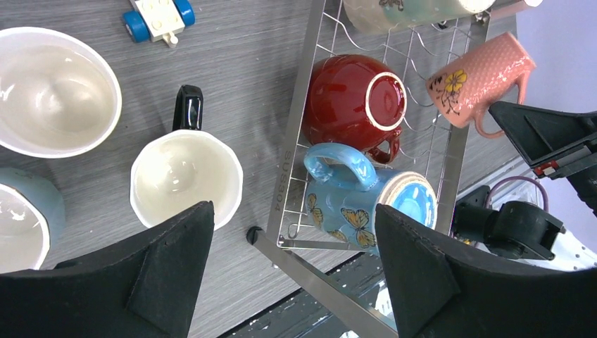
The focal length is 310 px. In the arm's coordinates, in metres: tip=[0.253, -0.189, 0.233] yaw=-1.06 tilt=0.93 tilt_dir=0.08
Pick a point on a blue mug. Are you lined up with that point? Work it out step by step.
Blue mug: pixel (349, 186)
Going straight down, the gripper lands at: (225, 185)
Gap right in the image ≈ 0.116 m
Gap up in the image ≈ -0.005 m
Image right, in the arm's axes = (cos(yaw), sin(yaw)) = (cos(-1.06), sin(-1.06)) = (0.489, -0.872)
Image up, in the arm's axes = (-sin(yaw), cos(yaw)) = (0.872, 0.489)
Move = gap right · image right + gap up · image up = 0.116 · (0.489, -0.872) + (-0.005) · (0.872, 0.489) = (0.052, -0.104) m
Target = tip + move = (0.253, -0.189) + (0.052, -0.104) = (0.305, -0.293) m
Distance to move = √(0.052² + (-0.104)²) = 0.116 m
Lined up (within 0.02 m)? 0.116 ≥ 0.02, so no
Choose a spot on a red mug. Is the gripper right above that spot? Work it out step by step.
Red mug: pixel (355, 107)
Going straight down, the gripper lands at: (225, 185)
Gap right in the image ≈ 0.117 m
Gap up in the image ≈ 0.071 m
Image right, in the arm's axes = (cos(yaw), sin(yaw)) = (cos(-1.06), sin(-1.06)) = (0.489, -0.872)
Image up, in the arm's axes = (-sin(yaw), cos(yaw)) = (0.872, 0.489)
Move = gap right · image right + gap up · image up = 0.117 · (0.489, -0.872) + 0.071 · (0.872, 0.489) = (0.119, -0.067) m
Target = tip + move = (0.253, -0.189) + (0.119, -0.067) = (0.372, -0.256) m
Distance to move = √(0.119² + (-0.067)²) = 0.137 m
Lined up (within 0.02 m)? 0.137 ≥ 0.02, so no
